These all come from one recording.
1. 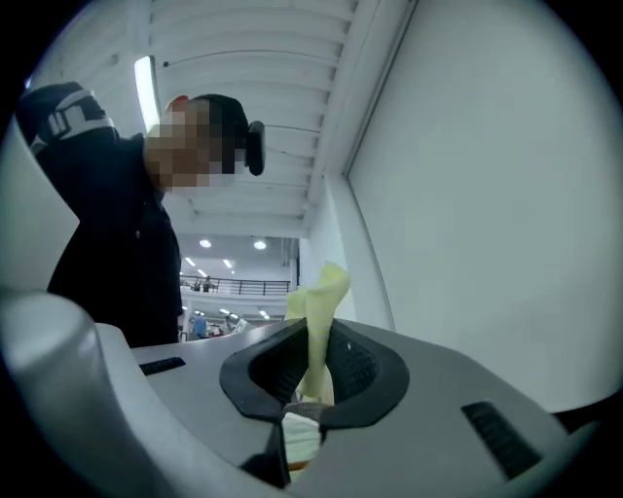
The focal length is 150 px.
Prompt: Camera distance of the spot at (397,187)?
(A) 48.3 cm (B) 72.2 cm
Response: B

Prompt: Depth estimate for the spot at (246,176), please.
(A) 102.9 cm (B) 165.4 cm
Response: B

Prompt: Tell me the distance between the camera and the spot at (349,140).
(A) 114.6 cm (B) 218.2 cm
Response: A

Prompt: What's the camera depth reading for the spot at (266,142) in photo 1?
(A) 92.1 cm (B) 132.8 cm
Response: B

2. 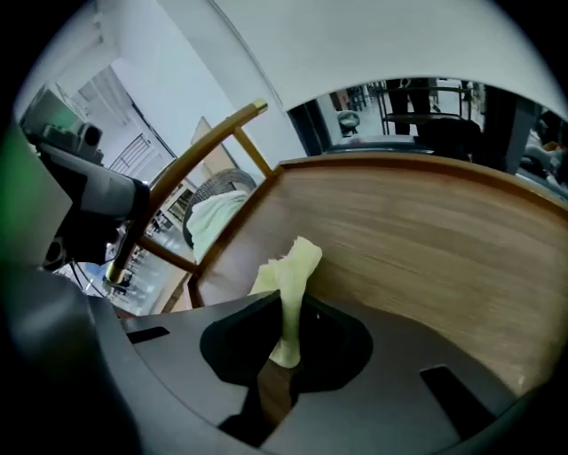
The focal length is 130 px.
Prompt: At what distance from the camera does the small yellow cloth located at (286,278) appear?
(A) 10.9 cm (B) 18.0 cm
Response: A

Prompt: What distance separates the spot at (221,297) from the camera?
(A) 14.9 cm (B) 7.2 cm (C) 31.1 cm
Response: A

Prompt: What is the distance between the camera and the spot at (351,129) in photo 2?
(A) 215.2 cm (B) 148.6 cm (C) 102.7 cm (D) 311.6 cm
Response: C

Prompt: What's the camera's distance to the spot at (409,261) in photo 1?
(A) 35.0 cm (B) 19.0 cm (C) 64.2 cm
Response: C

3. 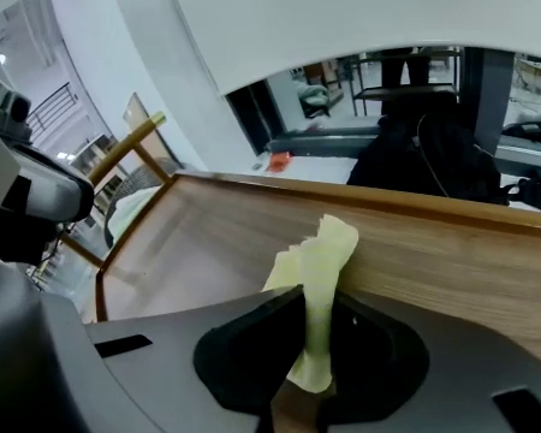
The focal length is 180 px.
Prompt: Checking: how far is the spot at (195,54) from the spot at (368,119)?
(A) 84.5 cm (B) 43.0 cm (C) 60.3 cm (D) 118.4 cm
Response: A

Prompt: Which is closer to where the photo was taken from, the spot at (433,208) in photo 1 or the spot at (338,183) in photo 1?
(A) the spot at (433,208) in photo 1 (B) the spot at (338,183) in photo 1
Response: A

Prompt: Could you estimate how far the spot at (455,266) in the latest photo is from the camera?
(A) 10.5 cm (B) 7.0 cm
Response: B

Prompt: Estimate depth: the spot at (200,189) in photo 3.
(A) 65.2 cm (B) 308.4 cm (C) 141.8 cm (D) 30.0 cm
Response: D

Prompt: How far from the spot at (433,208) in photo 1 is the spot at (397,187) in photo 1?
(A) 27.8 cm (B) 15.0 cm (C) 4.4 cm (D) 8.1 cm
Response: A

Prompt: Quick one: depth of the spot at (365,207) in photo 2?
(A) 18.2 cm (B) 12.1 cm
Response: B

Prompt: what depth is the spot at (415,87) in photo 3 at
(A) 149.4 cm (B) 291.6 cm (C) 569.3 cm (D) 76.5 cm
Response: D

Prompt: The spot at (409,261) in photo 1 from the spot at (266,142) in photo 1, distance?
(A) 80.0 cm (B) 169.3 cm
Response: B

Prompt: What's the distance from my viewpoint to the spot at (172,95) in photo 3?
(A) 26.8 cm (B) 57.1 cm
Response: B

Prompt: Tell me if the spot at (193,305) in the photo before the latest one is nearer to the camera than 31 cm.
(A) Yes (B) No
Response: A

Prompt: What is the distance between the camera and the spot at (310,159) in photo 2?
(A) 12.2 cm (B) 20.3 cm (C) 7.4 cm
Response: B

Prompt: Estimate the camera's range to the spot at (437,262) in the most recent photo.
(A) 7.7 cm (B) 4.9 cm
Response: A

